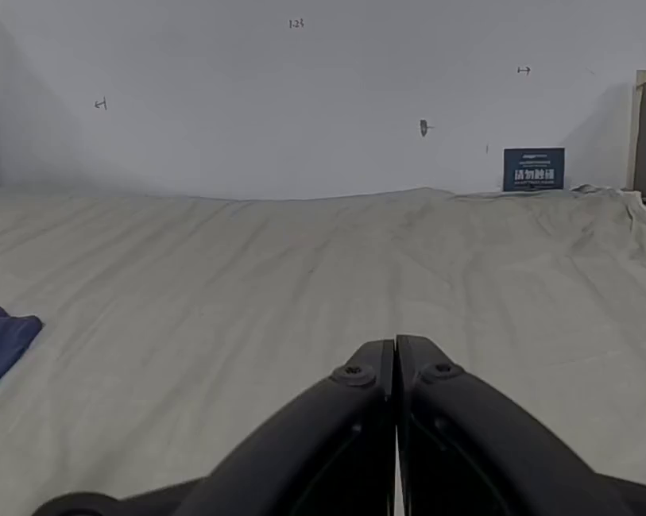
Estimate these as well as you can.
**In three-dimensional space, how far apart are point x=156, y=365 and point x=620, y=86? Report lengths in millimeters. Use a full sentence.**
Point x=620, y=86 lies at a distance from point x=156, y=365 of about 1244 millimetres.

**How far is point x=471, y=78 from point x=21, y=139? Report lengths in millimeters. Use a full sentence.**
In the real scene, point x=471, y=78 and point x=21, y=139 are separated by 1502 millimetres, point to point.

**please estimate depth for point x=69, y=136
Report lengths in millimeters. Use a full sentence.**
The estimated depth of point x=69, y=136 from the camera is 1316 millimetres.

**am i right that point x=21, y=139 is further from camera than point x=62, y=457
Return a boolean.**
true

